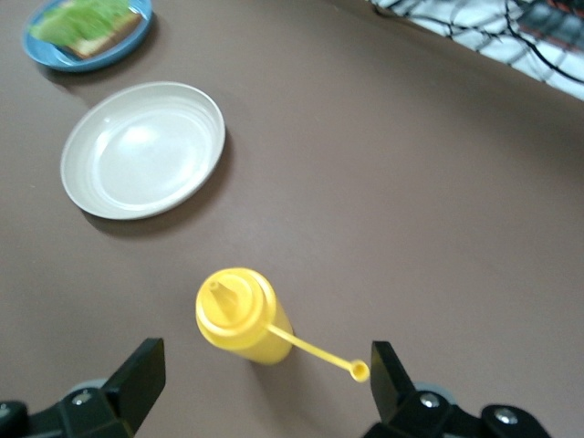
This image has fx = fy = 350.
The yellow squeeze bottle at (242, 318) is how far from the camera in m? Around 0.185 m
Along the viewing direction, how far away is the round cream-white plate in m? Around 0.437 m
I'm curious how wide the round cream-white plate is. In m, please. Around 0.201 m
